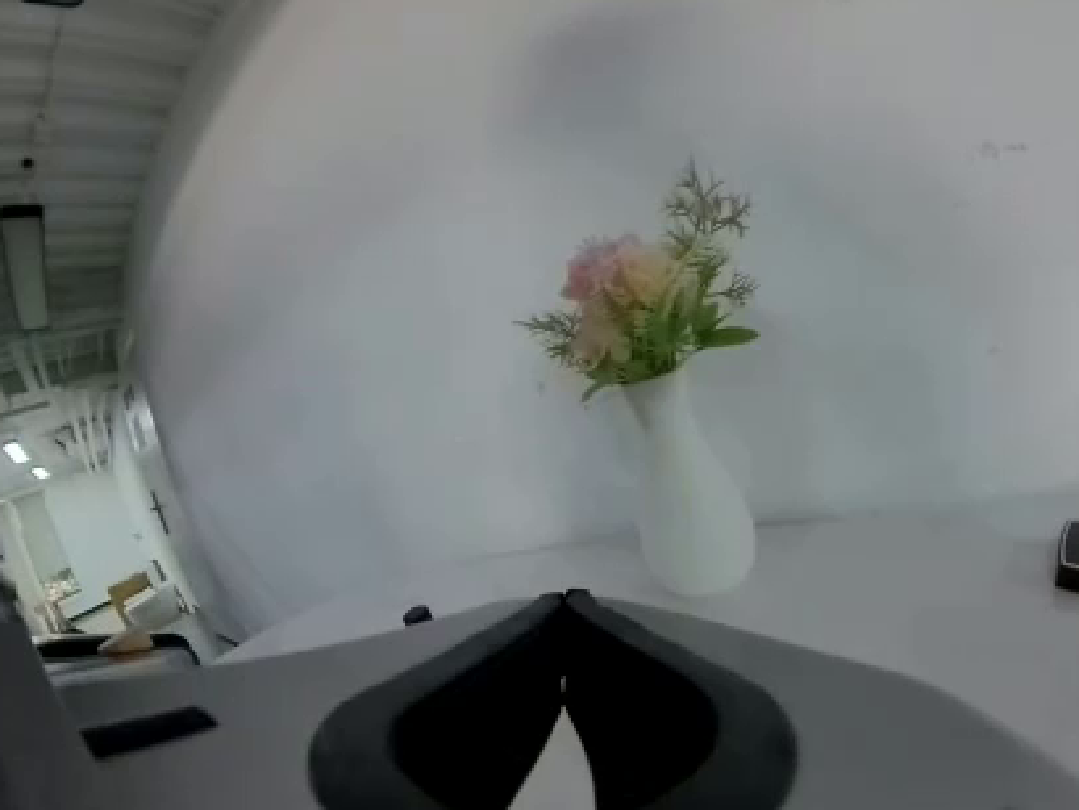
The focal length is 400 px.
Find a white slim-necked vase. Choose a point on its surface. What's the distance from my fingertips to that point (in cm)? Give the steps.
Where the fingertips would meet: at (544, 582), depth ≈ 10.7 cm
White slim-necked vase: at (690, 495), depth ≈ 30.7 cm
Ahead = object depth - fingertip depth = 30.7 - 10.7 = 20.0 cm
Right of the fingertips ≈ 10.4 cm
Down from the fingertips ≈ 2.7 cm
Total distance = √(ahead² + right² + down²) = √(20.0² + 10.4² + 2.7²) = 22.7 cm
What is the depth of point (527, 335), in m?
0.488
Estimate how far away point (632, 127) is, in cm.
37.8
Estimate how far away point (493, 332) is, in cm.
50.8
